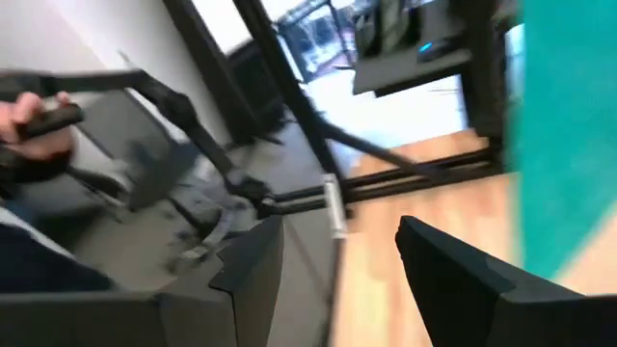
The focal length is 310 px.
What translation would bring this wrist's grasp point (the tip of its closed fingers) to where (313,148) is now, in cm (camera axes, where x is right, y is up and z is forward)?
(-1.2, 7.6, 58.9)

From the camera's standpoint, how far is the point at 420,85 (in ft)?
2.916

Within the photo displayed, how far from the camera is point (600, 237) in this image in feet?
1.624

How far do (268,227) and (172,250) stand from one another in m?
2.414

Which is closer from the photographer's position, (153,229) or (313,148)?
(313,148)

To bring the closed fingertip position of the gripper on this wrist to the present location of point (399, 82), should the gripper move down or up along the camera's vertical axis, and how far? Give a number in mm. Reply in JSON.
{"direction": "up", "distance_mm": 285}

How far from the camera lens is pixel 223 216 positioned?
2.214 metres

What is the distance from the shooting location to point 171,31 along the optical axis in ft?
9.221

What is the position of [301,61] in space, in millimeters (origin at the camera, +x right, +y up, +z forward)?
(-145, 1254, 3433)

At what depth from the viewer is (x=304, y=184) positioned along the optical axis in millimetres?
2292

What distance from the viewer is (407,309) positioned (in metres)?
0.539

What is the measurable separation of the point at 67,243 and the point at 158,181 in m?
2.064

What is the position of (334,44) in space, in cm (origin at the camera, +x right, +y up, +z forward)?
(21.1, 139.6, 333.6)

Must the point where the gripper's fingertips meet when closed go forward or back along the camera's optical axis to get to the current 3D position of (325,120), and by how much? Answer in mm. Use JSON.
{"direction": "forward", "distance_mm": 554}

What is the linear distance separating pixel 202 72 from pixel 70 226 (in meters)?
2.149

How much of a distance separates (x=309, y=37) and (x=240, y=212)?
2.054m

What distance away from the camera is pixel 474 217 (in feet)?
2.034

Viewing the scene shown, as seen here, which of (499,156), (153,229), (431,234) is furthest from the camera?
(153,229)

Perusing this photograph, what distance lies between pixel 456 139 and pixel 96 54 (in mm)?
2629

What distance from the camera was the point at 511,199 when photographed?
2.015ft

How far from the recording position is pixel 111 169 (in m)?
2.037

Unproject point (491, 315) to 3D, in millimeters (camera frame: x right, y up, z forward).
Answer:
(34, -27, 59)

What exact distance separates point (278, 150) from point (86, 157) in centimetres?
148.7

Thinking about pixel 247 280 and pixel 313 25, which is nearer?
pixel 247 280

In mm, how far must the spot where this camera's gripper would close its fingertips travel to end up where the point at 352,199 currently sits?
697

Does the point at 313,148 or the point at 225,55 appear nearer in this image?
the point at 313,148

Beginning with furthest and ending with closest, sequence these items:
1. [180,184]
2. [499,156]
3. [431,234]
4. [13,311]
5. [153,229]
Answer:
[153,229] → [180,184] → [499,156] → [431,234] → [13,311]
